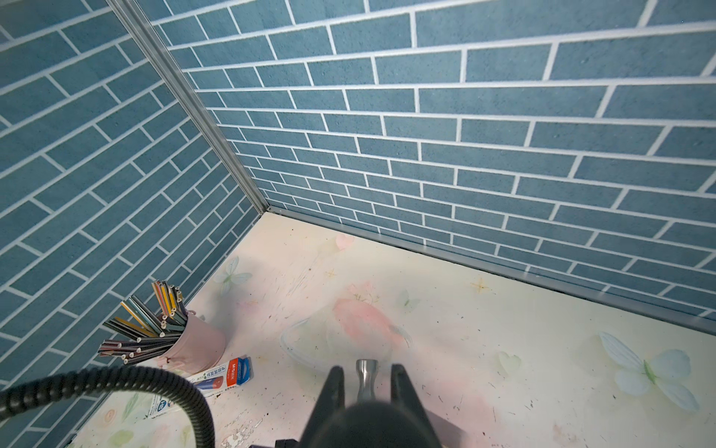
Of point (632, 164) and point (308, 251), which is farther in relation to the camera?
point (308, 251)

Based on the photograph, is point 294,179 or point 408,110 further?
point 294,179

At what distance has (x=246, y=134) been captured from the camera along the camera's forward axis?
0.64m

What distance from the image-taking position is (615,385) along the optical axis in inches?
14.86

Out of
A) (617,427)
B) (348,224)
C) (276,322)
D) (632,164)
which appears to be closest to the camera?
(632,164)

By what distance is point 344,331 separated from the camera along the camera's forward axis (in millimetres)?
515

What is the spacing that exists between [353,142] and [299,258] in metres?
0.32

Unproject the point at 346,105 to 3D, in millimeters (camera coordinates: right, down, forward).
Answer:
(-27, -206, 438)

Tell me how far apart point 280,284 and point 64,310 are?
0.41 metres

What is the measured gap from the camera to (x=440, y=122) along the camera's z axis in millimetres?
382

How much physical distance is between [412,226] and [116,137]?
0.65 metres

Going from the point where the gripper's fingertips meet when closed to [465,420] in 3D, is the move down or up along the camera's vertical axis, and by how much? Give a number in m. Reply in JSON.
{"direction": "down", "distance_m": 0.221}

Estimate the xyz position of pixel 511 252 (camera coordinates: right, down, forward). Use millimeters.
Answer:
(302, 37, 509)

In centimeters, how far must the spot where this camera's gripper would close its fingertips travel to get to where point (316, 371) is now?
44.1

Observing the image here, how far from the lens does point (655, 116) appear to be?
0.886 feet

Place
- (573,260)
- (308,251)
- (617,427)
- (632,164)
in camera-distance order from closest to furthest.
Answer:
(632,164)
(617,427)
(573,260)
(308,251)

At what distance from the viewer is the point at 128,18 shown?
49.1 centimetres

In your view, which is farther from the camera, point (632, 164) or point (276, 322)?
point (276, 322)

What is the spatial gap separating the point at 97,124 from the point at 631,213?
0.92 metres

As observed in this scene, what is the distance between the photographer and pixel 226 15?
1.377 ft

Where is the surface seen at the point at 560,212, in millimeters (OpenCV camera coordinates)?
(315, -29, 399)

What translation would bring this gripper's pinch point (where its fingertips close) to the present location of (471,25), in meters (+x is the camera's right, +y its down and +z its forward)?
(0.124, -0.270, 0.191)

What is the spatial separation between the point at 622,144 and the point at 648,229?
0.475 feet

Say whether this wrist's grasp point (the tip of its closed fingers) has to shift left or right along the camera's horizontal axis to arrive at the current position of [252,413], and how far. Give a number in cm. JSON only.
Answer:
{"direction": "left", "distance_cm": 20.1}

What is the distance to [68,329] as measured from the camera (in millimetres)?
506

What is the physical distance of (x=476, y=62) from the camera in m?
0.31

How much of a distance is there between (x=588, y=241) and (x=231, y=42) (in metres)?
0.69
